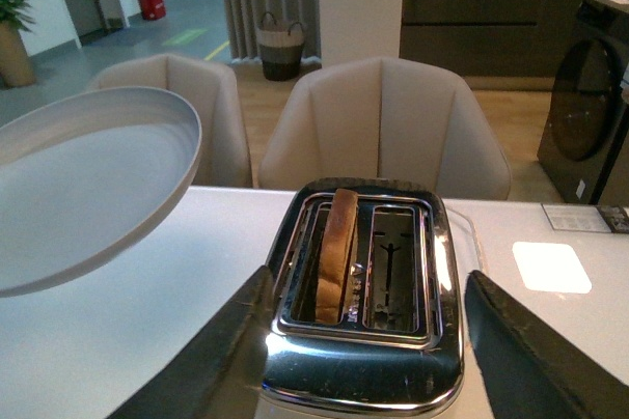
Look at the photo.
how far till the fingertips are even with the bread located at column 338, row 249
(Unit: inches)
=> 6.7 inches.
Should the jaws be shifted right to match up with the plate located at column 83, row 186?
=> No.
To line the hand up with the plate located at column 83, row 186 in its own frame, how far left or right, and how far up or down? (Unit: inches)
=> 8.1 inches left, 3.5 inches down.
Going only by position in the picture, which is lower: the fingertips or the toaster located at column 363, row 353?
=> The toaster located at column 363, row 353.
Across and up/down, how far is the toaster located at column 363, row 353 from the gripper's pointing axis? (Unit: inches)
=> 0.5 inches right, 6.1 inches down.
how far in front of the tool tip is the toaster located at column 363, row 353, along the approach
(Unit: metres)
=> 0.103 metres.
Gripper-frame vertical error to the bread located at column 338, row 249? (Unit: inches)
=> 4.8 inches down.
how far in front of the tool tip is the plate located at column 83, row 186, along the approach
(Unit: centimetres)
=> 20.7 centimetres.
